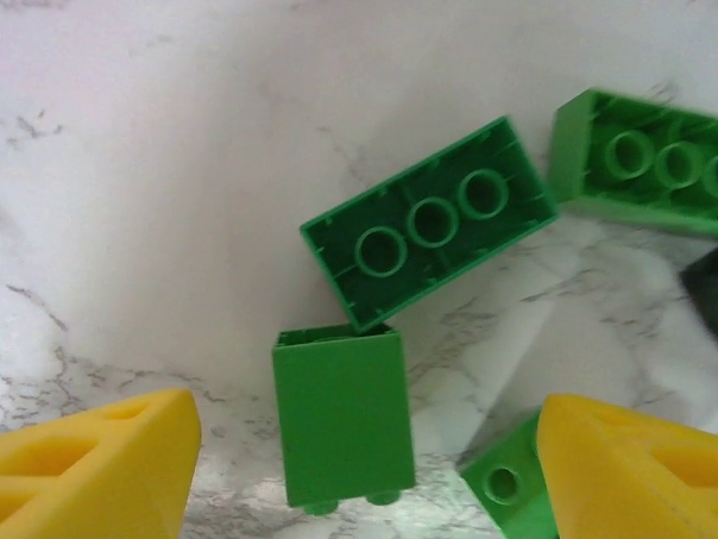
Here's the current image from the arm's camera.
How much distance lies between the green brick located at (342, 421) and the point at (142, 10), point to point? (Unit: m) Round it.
0.13
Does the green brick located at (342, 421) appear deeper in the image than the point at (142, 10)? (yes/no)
No.
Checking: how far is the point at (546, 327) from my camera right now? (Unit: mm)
150
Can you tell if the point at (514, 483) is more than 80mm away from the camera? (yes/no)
Yes.
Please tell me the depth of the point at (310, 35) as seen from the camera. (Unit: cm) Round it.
14
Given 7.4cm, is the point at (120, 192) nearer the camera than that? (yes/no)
No.
